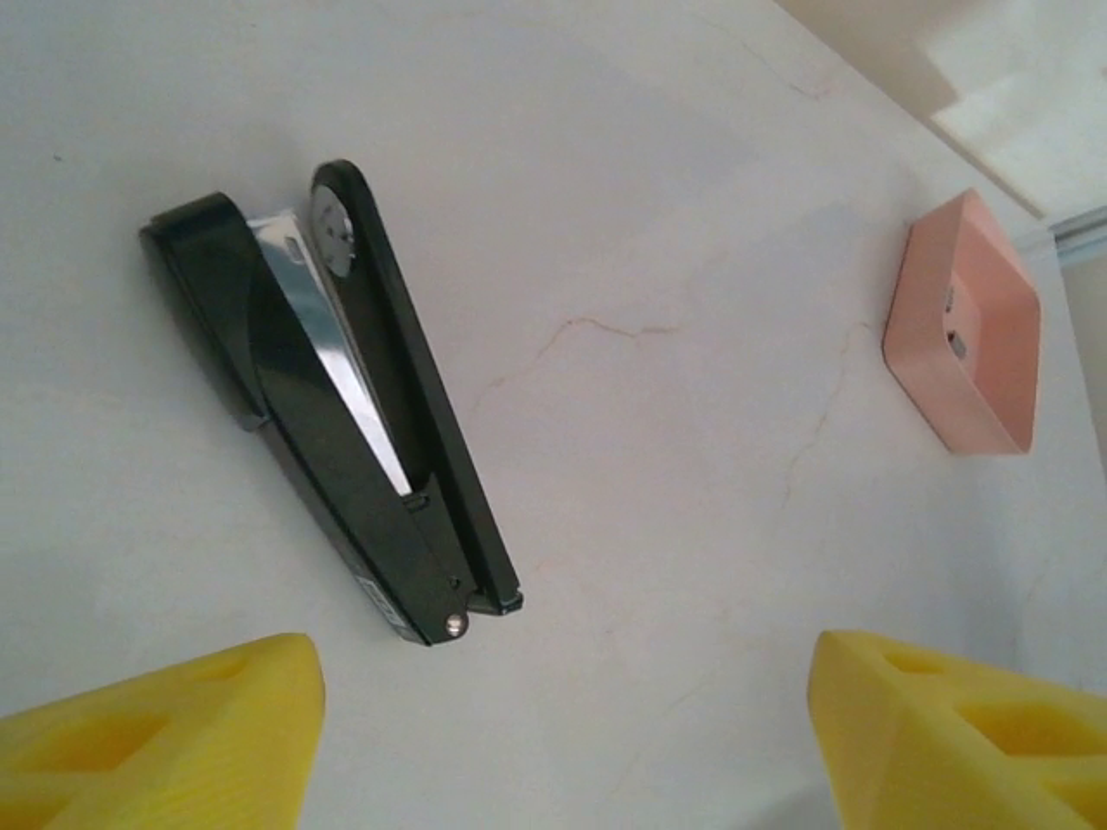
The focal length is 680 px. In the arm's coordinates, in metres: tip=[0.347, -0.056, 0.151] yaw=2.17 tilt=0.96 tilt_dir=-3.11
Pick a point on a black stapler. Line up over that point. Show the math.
Black stapler: at (338, 424)
Where the gripper would land: (281, 652)
Gap right in the image ≈ 0.000 m
Gap up in the image ≈ 0.063 m
Image right, in the arm's axes = (cos(yaw), sin(yaw)) = (cos(2.17), sin(2.17)) = (-0.564, 0.826)
Image up, in the arm's axes = (-sin(yaw), cos(yaw)) = (-0.826, -0.564)
Move = gap right * image right + gap up * image up = 0.000 * (-0.564, 0.826) + 0.063 * (-0.826, -0.564) = (-0.052, -0.036) m
Target = tip + move = (0.347, -0.056) + (-0.052, -0.036) = (0.295, -0.092) m
Length of the move = sqrt((-0.052)^2 + (-0.036)^2) = 0.063 m
Lined up before moving (within 0.02 m)? 0.063 >= 0.02, so no
